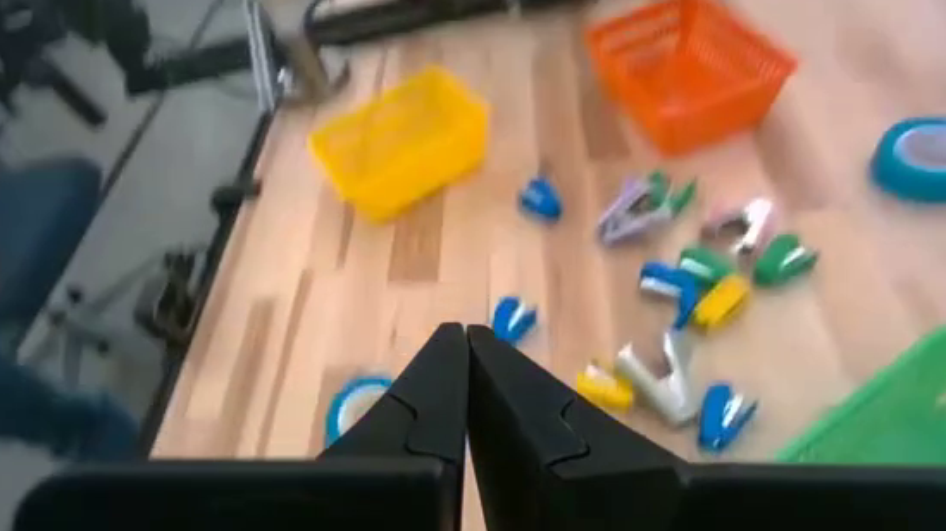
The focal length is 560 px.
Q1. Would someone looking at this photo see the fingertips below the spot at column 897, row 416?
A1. no

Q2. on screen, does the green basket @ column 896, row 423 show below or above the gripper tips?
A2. below

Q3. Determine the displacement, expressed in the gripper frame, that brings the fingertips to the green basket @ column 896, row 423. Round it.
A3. 10 inches right / 5 inches down / 6 inches forward

